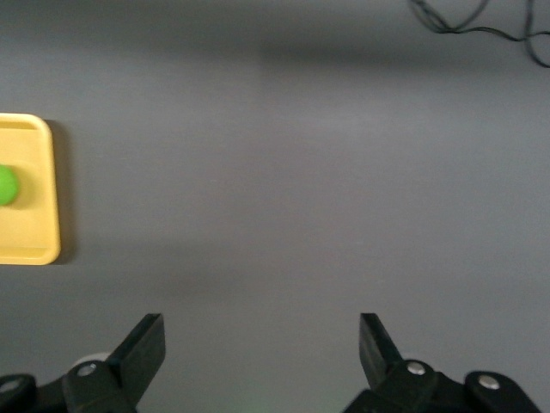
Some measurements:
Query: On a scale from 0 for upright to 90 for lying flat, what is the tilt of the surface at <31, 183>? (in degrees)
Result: 89 deg.
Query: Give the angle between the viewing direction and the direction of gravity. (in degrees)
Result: 10 deg.
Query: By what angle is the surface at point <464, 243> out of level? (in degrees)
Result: 0 deg.
